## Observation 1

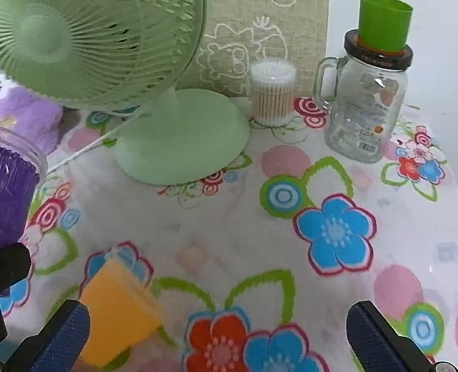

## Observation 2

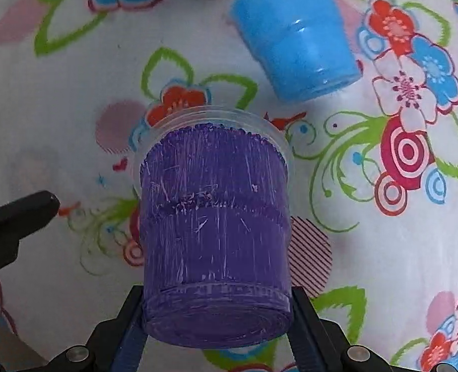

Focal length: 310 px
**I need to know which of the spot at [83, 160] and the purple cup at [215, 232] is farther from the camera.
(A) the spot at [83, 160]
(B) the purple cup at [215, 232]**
(A) the spot at [83, 160]

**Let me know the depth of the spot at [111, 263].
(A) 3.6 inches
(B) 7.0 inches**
(B) 7.0 inches

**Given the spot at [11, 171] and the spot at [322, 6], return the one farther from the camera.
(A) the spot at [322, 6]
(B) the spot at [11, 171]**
(B) the spot at [11, 171]

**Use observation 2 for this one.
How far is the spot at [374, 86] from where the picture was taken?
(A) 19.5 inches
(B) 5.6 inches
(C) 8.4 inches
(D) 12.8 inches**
(C) 8.4 inches

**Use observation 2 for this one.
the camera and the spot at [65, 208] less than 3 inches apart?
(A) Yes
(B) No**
(B) No

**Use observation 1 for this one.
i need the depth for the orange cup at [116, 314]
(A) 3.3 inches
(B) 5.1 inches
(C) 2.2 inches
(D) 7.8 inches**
(D) 7.8 inches

